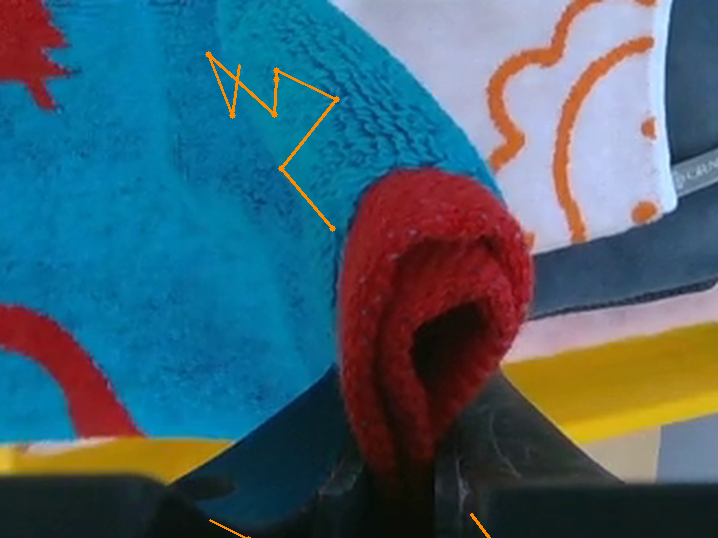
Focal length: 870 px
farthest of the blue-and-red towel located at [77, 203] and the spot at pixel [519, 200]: The spot at pixel [519, 200]
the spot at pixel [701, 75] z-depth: 33.7 cm
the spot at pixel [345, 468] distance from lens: 8.1 cm
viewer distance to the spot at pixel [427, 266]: 9.3 cm
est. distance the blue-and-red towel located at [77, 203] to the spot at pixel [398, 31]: 14.1 cm
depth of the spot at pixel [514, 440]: 8.7 cm
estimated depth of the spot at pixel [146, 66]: 17.1 cm
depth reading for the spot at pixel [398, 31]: 28.5 cm
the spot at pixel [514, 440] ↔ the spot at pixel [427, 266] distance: 2.0 cm
